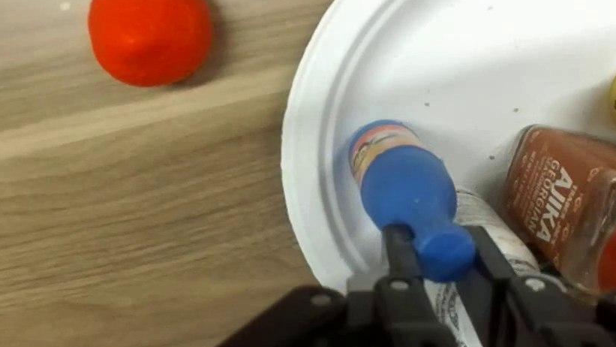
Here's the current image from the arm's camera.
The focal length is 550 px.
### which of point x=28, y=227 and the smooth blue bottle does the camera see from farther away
point x=28, y=227

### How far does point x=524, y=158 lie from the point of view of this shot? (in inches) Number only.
9.3

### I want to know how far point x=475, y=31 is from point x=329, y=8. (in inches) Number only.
2.6

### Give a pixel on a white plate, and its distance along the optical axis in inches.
x=491, y=27, 9.2 inches

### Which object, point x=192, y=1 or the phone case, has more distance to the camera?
No phone case visible

